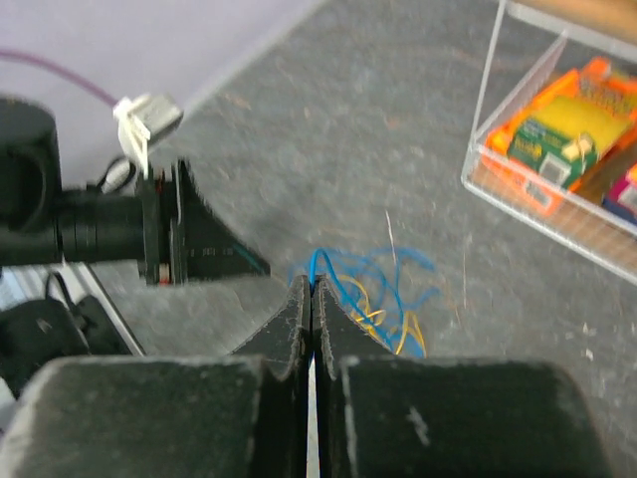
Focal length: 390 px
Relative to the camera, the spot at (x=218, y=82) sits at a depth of 63.1cm.
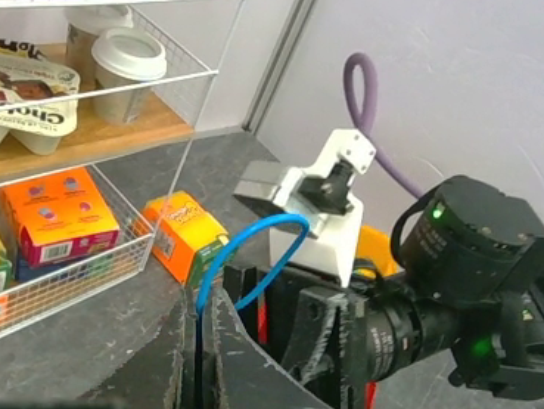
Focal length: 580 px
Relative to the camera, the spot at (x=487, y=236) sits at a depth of 31.0cm.
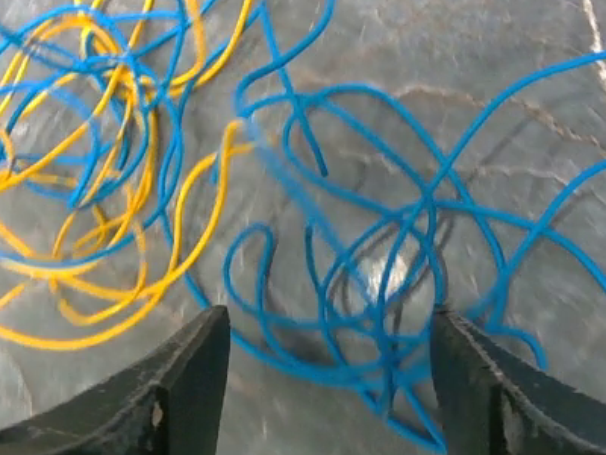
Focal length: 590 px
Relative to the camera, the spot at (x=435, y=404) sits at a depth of 15.3cm.
